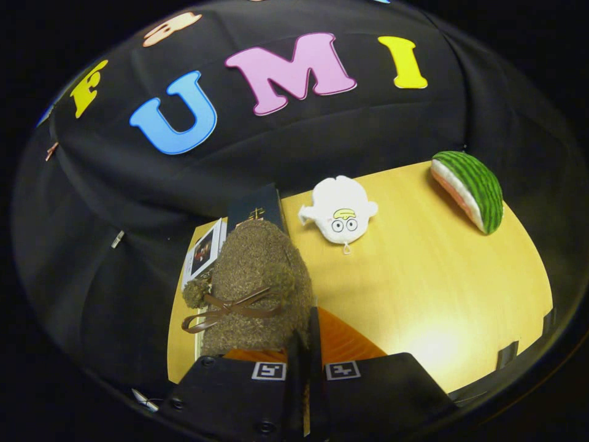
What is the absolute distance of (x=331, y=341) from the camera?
0.287ft

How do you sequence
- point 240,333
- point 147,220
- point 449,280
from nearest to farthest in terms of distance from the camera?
point 240,333 < point 449,280 < point 147,220

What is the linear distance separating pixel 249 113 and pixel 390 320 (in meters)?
0.756

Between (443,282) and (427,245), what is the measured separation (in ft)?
0.366

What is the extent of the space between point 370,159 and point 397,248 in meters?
0.466

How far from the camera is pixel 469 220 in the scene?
0.382 metres

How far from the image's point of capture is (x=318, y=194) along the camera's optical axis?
1.668ft

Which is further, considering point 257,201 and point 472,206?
point 257,201

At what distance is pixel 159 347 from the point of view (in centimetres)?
58.6

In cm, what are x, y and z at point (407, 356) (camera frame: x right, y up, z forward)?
(4.7, -6.6, 5.6)

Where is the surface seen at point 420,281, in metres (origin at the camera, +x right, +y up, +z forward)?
(0.270, -0.147, 0.353)

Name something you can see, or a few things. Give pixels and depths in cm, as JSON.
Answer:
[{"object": "fuzzy brown shoe", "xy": [254, 282], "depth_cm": 12.7}, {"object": "watermelon-slice plush", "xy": [469, 190], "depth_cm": 32.5}, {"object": "wooden table", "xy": [435, 288], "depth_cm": 32.5}, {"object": "dark upright box", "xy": [256, 207], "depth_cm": 55.4}, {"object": "brown ribbon bow", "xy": [227, 310], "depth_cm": 11.0}]

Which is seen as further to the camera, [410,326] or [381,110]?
[381,110]

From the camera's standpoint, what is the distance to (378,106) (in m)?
0.558

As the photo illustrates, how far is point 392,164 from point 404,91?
373mm

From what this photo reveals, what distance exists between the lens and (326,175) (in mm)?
768

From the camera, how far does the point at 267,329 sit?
0.320ft

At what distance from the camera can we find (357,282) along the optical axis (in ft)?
1.363
